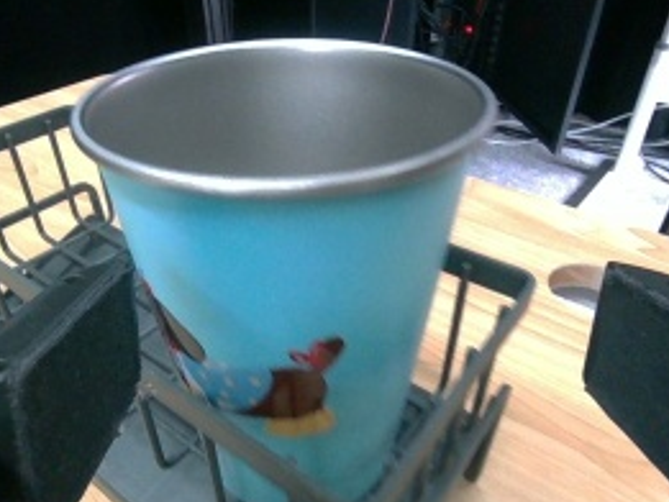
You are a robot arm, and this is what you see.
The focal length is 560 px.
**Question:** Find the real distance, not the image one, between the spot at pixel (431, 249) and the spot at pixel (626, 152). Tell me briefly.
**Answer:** That's roughly 1.75 m.

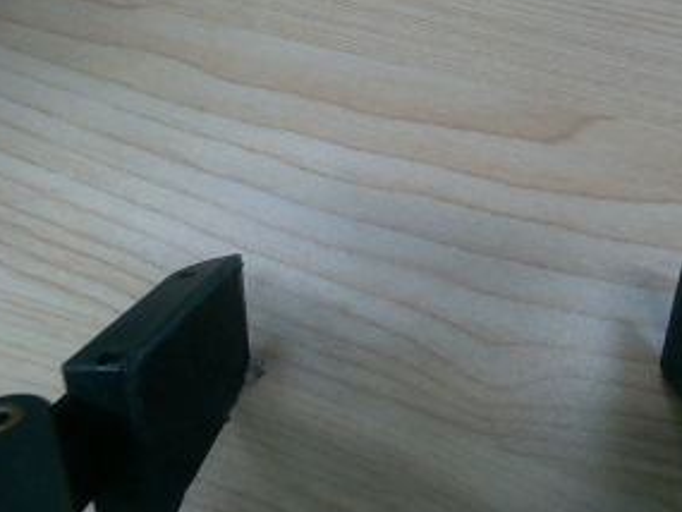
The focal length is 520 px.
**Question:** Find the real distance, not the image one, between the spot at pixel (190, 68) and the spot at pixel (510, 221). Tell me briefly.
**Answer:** That's roughly 0.09 m.

